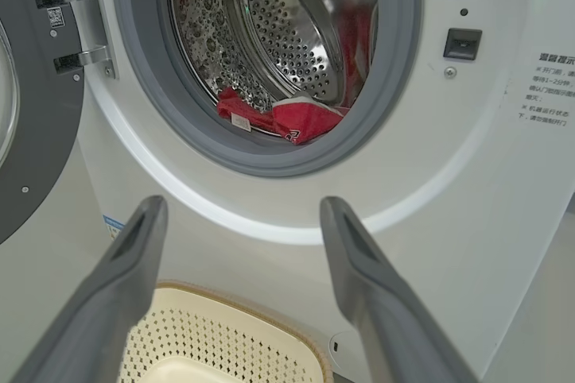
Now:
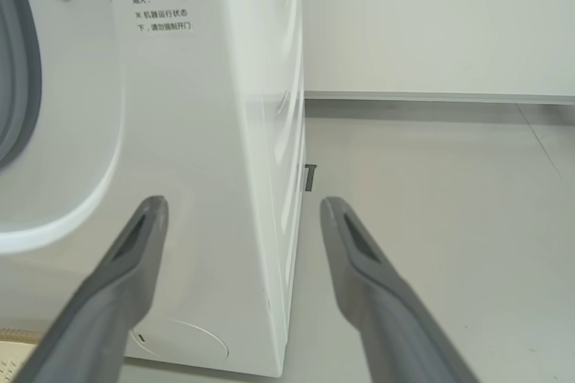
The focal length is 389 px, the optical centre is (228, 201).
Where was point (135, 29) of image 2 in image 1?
[514, 115]
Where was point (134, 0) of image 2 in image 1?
[528, 96]
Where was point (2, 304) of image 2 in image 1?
[226, 277]
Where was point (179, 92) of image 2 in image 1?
[521, 167]
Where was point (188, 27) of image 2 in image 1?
[562, 124]
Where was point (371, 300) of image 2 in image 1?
on the gripper
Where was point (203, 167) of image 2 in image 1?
[504, 227]
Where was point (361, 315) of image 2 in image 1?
on the gripper
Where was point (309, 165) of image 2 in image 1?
hidden
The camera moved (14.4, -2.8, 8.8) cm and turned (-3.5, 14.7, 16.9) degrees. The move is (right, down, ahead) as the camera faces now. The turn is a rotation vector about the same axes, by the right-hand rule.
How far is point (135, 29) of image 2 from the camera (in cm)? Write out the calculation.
In image 1: (514, 115)
Lens distortion: small
Corrected for the turn = (514, 115) rotated by (3.5, -14.7, -16.9) degrees = (353, 45)
Shift in x = 353 - 135 = 218 px
Pixels from centre = 353 - 228 = 125 px
Depth = (focal length * move right - pixels from centre * move ahead) / shift = (389 * 14.4 - 125 * 8.8) / 218 = (5601.6 - 1100) / 218 = 4501.6 / 218 = 20.6 cm
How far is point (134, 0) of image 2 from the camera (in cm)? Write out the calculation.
In image 1: (528, 96)
Lens distortion: too large to triangulate
Depth ~ 19.3 cm
